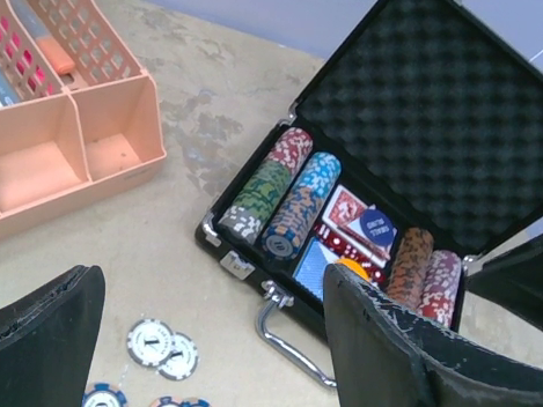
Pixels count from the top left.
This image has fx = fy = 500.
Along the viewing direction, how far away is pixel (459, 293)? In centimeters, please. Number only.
59

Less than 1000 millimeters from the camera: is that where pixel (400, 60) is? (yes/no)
Yes

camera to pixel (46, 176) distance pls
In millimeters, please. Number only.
410

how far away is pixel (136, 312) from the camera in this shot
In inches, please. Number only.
16

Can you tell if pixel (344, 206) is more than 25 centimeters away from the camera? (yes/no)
Yes

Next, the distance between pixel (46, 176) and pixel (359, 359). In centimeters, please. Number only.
37

